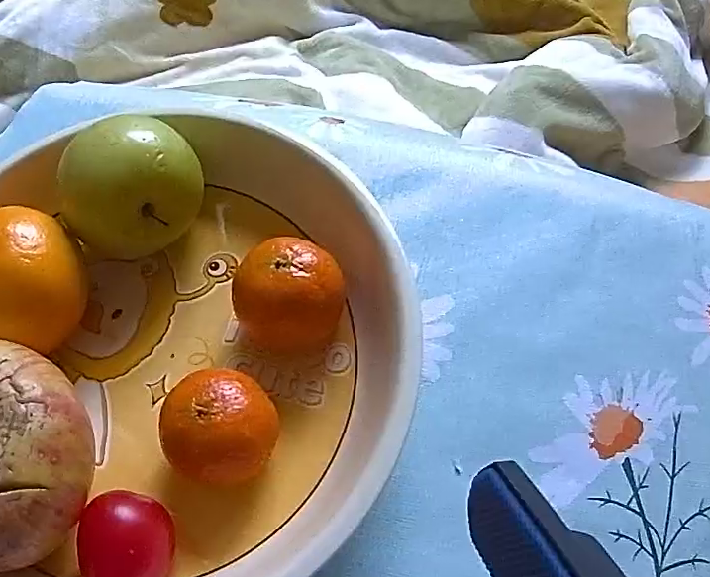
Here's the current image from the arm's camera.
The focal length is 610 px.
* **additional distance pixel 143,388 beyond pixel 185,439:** 3.6 cm
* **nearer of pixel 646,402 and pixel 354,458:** pixel 354,458
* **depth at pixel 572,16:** 53.9 cm
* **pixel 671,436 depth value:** 19.9 cm
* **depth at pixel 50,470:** 14.0 cm
